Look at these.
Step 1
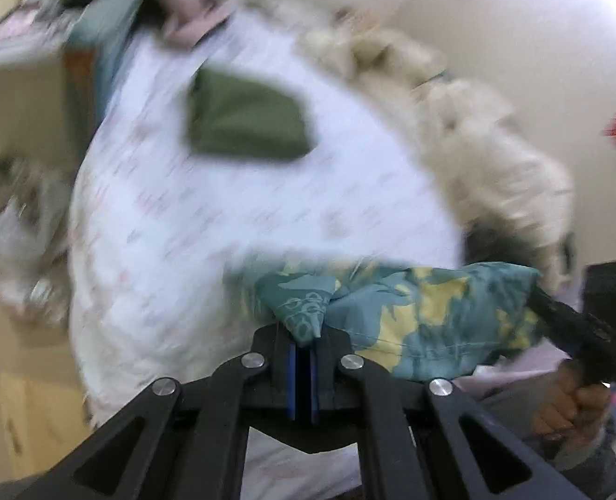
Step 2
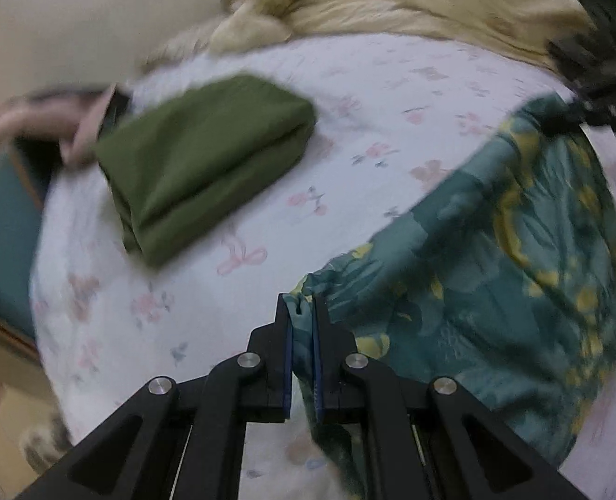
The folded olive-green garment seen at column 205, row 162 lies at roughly 28 centimetres from the camera.
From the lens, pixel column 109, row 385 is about 19 centimetres away.
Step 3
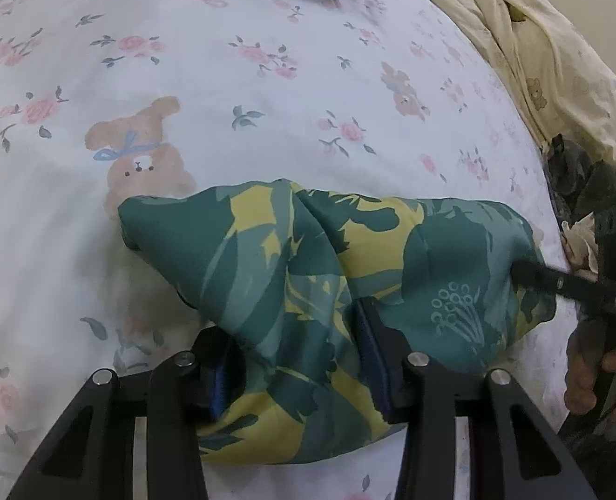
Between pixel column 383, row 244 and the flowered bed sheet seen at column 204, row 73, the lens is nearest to pixel column 383, row 244.
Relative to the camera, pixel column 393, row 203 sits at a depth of 12 centimetres.
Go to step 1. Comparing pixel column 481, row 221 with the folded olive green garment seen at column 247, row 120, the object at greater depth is pixel column 481, row 221.
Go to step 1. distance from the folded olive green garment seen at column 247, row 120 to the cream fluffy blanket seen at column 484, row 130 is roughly 68 centimetres
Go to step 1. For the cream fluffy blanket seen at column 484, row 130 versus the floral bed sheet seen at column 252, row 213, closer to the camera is the floral bed sheet.
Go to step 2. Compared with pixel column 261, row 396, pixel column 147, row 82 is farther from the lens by 81 centimetres.
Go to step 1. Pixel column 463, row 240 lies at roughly 74 centimetres from the camera.
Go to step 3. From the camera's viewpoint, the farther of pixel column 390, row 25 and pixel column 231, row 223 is pixel column 390, row 25.
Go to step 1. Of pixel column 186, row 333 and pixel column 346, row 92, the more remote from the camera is pixel column 346, row 92.
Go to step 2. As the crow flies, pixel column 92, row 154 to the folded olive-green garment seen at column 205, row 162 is 42 centimetres.
